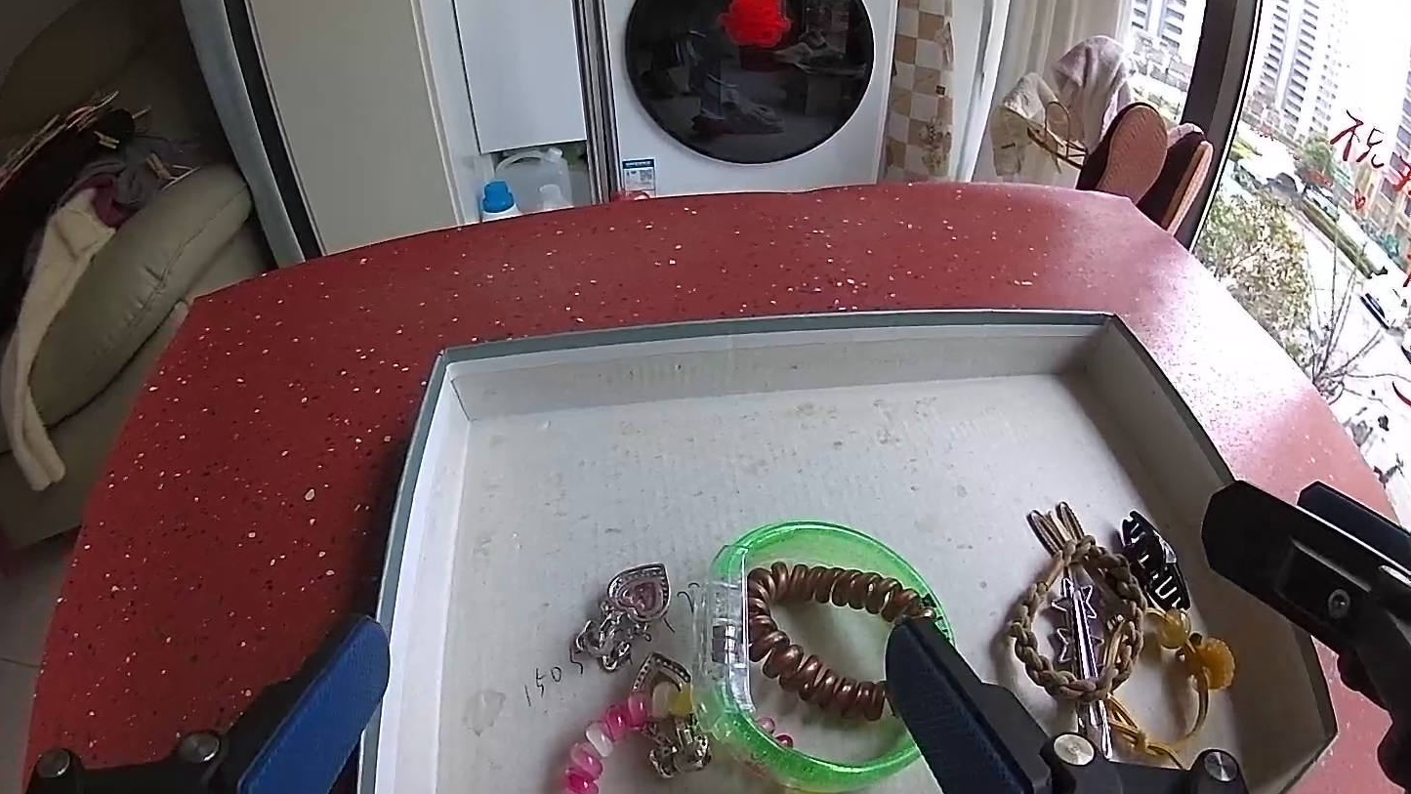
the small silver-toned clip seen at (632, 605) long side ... 33 mm
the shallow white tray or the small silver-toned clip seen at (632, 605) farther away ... the shallow white tray
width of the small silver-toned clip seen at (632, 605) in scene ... 17 mm
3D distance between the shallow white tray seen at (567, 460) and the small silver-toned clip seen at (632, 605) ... 65 mm
